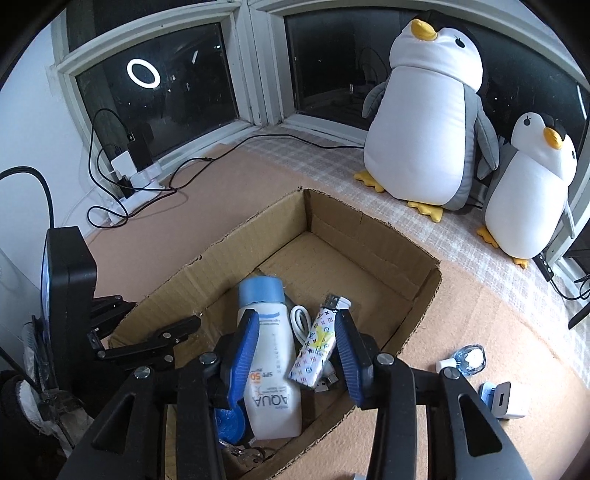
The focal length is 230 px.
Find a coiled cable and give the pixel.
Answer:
(301, 321)

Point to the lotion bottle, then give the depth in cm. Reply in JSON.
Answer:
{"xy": [267, 366], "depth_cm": 15.9}

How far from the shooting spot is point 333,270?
9.33 inches

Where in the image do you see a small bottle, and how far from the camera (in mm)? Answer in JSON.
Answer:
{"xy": [465, 358], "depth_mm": 152}

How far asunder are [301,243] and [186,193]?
256 mm

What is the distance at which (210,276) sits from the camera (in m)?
0.210

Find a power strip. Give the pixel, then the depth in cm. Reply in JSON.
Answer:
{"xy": [141, 198], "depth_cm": 36.1}

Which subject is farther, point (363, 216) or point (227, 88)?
point (227, 88)

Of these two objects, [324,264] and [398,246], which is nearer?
[398,246]

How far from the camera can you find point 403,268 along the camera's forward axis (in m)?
0.197

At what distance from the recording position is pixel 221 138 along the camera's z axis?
503mm

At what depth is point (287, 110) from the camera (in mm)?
514

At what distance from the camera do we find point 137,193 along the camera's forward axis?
0.355 m

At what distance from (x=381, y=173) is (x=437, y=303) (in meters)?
0.195

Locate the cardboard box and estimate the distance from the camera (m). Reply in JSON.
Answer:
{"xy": [372, 255], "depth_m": 0.219}

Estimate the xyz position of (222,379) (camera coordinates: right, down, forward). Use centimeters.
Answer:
(-2.5, 4.2, 6.7)

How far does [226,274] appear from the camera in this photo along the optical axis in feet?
0.737

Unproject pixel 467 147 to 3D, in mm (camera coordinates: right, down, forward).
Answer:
(217, -138, 203)

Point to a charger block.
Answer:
[503, 401]

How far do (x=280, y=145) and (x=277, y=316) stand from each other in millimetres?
399

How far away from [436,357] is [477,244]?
18.4cm

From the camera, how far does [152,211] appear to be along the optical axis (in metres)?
0.356

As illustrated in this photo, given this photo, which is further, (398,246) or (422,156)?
(422,156)
